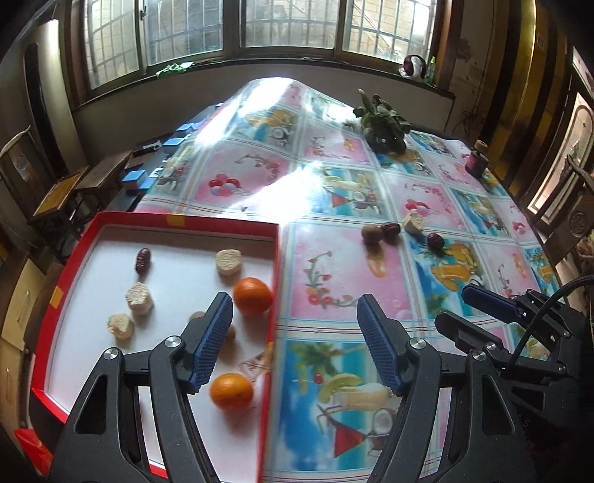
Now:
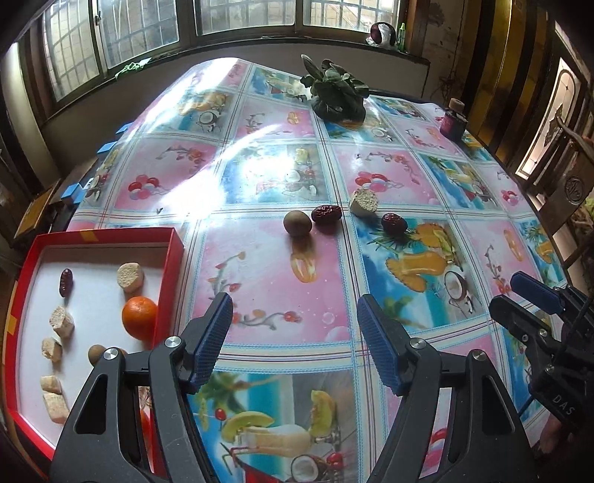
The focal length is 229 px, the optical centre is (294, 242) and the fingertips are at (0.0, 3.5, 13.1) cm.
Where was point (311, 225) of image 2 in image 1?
[382, 236]
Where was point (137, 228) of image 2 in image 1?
[235, 220]
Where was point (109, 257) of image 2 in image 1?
[194, 243]
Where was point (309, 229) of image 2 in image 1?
[379, 239]
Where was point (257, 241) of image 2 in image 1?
[340, 244]
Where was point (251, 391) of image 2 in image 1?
[345, 357]
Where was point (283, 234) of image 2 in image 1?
[359, 240]
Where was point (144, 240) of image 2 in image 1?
[240, 232]
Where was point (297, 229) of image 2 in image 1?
[372, 238]
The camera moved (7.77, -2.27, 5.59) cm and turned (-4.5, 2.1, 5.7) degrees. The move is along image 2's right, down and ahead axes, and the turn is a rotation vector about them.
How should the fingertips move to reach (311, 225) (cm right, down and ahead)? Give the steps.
In image 1: (382, 236)
Lens distortion: too large to triangulate
Depth ~ 20.7 cm
Right of the camera = (x - centre x) * depth / focal length = (311 - 294) * 20.7 / 229 = 1.5 cm
Down from the camera = (y - centre y) * depth / focal length = (225 - 242) * 20.7 / 229 = -1.5 cm
Offset = (right, down, depth) - fingertips = (1.5, -1.5, 20.7) - (0.0, 3.5, 13.1) = (1.5, -5.0, 7.6) cm
Would closing now pinch that exact spot? no
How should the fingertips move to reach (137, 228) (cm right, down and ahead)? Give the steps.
In image 1: (235, 220)
Lens distortion: too large to triangulate
Depth ~ 17.9 cm
Right of the camera ~ -14.8 cm
Down from the camera ~ -1.3 cm
Offset = (right, down, depth) - fingertips = (-14.8, -1.3, 17.9) - (0.0, 3.5, 13.1) = (-14.8, -4.8, 4.8) cm
Would closing now pinch that exact spot? no
